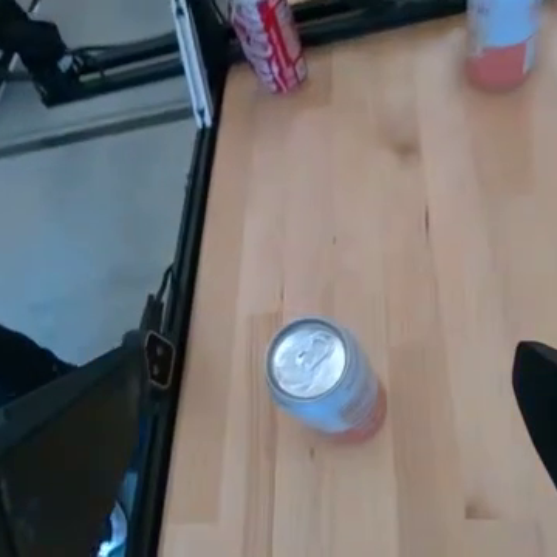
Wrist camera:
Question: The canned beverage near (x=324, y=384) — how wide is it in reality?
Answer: 5.9 cm.

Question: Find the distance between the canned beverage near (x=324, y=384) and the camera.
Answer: 30.0 cm.

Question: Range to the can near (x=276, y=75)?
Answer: 58.5 cm.

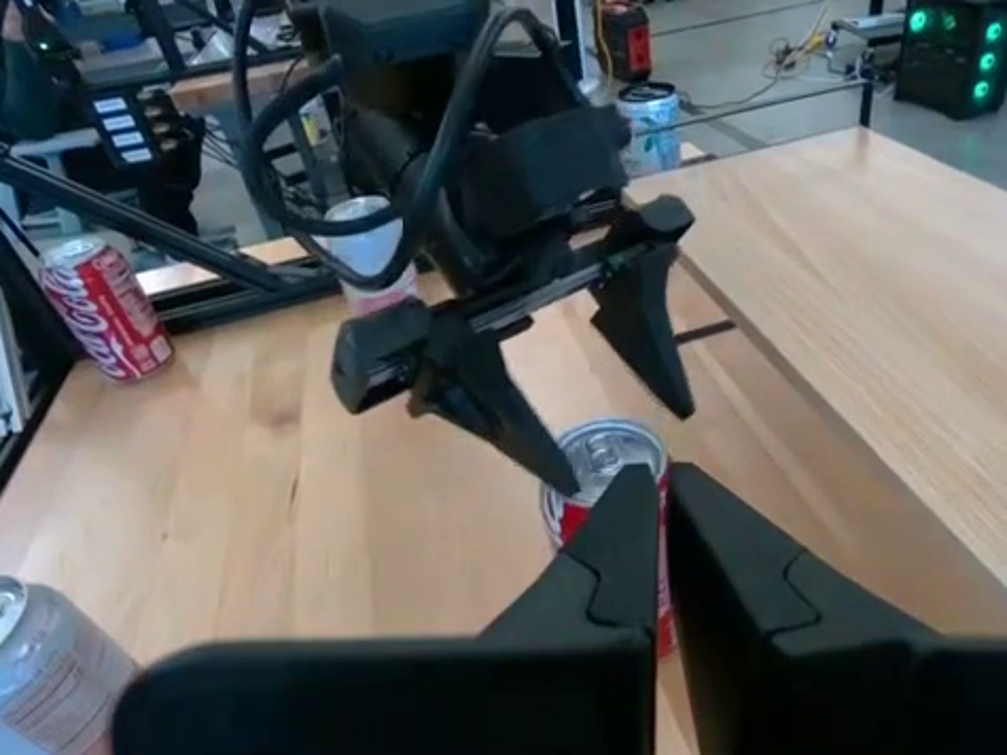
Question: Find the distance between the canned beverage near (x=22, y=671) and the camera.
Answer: 26.9 cm.

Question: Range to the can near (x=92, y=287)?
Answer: 57.5 cm.

